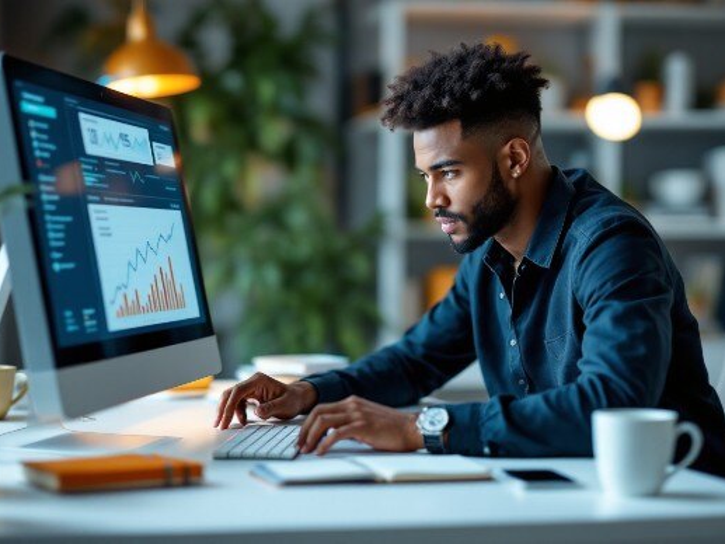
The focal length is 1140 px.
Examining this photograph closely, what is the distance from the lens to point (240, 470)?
4.28 ft

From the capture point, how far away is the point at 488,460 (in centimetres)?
140

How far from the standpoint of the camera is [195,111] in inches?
168

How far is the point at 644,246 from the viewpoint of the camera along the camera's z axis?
62.3 inches

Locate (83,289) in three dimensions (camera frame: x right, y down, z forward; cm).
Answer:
(-33, 2, 134)

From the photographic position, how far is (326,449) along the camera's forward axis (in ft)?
4.54

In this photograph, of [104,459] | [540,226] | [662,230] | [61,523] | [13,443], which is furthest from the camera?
[662,230]

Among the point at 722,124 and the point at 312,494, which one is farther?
the point at 722,124

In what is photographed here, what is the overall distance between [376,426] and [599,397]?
0.27 meters

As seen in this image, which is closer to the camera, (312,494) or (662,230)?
(312,494)

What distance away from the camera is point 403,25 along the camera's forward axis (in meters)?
4.35

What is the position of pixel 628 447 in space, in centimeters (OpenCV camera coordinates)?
(27, 18, 115)

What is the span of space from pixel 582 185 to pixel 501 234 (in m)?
0.15

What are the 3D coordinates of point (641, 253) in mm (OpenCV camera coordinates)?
(381, -26, 1564)

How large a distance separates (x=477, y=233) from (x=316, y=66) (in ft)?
9.79

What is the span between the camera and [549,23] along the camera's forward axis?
15.2 feet

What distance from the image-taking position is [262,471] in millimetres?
1251

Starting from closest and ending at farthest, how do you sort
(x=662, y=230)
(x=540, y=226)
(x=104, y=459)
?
(x=104, y=459) → (x=540, y=226) → (x=662, y=230)

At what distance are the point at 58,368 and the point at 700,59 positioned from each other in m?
4.12

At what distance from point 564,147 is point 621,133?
5.43ft

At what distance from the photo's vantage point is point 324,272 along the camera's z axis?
434 centimetres

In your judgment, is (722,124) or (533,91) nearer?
(533,91)

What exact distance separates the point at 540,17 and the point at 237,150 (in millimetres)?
1313
